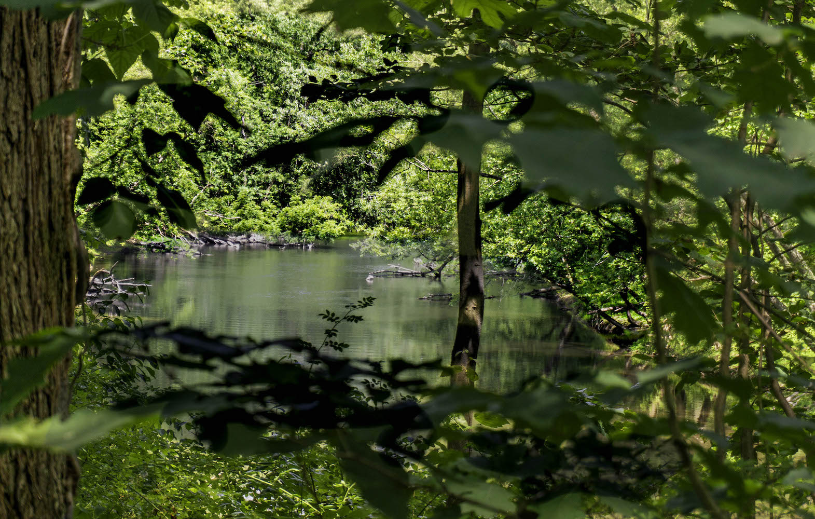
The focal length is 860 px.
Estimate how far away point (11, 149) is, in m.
0.822
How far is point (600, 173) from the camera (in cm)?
73.4
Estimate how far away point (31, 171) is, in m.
0.825
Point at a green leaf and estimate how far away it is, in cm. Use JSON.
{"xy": [572, 163], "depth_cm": 73.5}
